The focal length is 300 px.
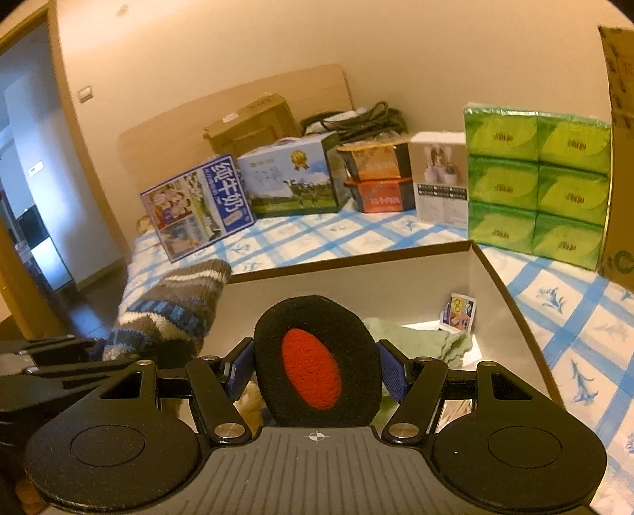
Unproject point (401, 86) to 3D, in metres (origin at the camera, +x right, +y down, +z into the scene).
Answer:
(0.413, -0.915, 1.201)

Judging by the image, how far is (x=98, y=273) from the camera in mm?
2356

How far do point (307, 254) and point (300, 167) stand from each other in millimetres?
267

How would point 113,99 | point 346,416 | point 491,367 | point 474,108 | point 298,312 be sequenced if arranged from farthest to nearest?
point 113,99
point 474,108
point 298,312
point 346,416
point 491,367

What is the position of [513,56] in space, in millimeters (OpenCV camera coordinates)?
(669, -736, 631)

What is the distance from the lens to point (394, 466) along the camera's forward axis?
0.163 feet

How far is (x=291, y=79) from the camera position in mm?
1409

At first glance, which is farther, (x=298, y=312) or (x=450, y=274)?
(x=450, y=274)

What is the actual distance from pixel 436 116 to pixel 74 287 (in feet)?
11.019

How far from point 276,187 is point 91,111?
50.53 inches

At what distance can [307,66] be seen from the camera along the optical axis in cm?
141.7

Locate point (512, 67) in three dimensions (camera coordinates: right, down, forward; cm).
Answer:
(67.5, -70.8, 66.0)

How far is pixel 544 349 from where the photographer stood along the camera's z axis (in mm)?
273

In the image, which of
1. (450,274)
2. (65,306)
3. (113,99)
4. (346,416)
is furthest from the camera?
(65,306)

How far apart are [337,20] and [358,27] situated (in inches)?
7.68

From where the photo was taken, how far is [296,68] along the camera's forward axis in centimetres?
140.3

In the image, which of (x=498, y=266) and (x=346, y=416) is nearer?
(x=346, y=416)

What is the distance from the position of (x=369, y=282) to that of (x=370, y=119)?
122.8cm

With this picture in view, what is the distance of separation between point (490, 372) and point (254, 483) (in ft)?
0.261

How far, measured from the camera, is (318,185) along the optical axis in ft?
2.454

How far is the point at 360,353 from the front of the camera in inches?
5.63

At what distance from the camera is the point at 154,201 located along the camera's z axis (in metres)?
0.697

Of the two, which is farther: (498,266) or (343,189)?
(343,189)
